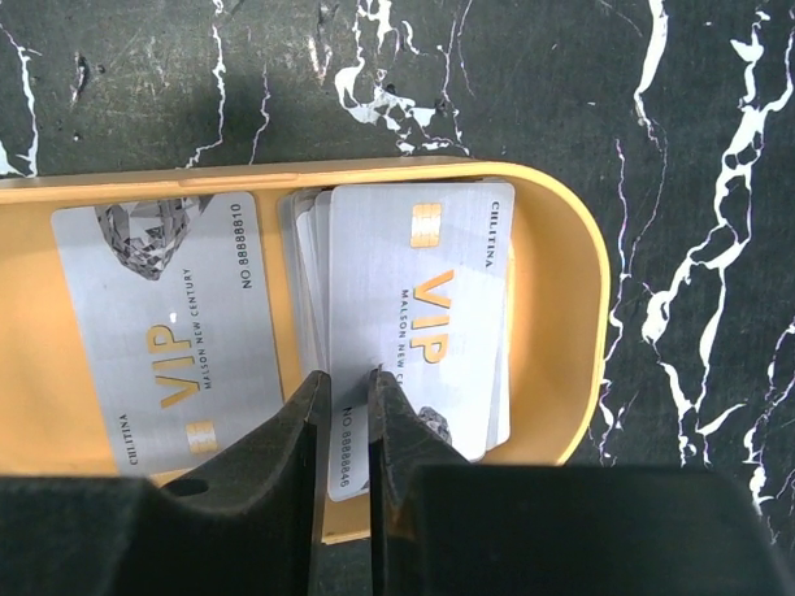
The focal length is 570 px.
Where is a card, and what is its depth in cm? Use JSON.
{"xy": [160, 259], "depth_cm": 15.8}
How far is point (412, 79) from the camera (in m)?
0.165
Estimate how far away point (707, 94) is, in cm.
18.9
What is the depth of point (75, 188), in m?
0.114
